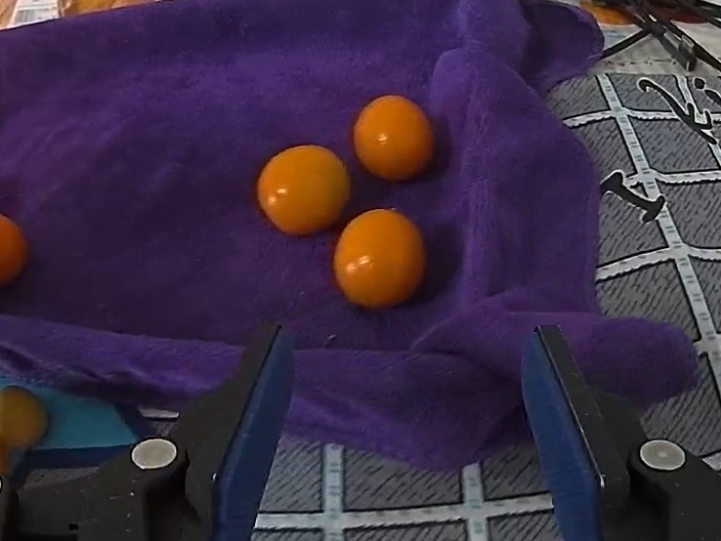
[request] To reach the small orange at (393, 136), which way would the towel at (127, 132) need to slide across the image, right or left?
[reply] Right
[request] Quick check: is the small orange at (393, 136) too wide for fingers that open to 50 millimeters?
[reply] No
